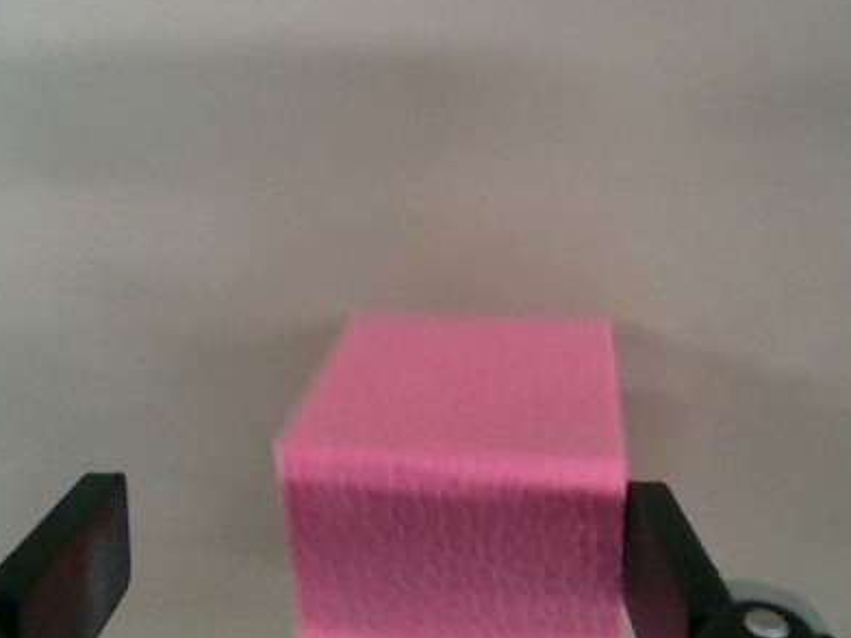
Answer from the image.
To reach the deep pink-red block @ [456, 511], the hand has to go right.
